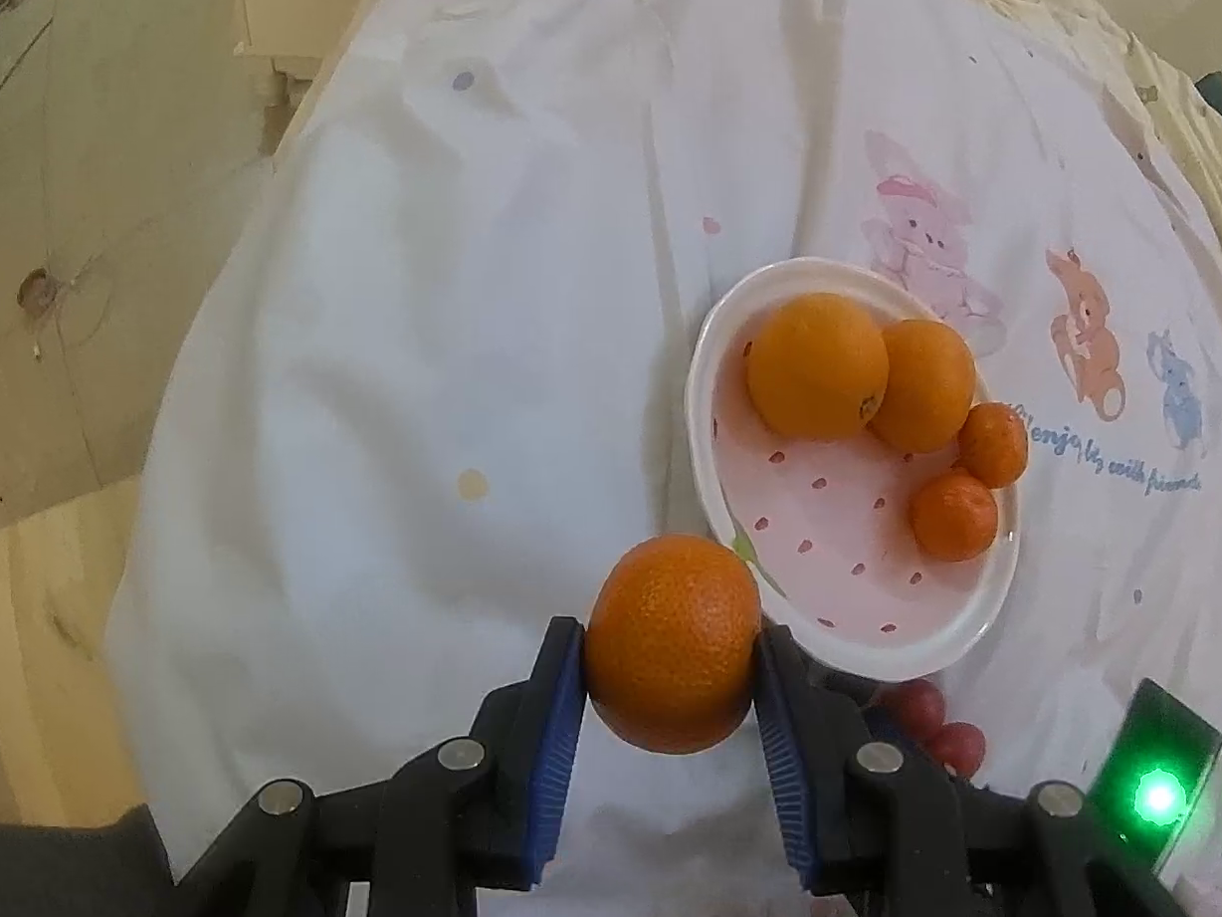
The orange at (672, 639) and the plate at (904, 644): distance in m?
0.182
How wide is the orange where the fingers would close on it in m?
0.031
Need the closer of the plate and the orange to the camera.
orange
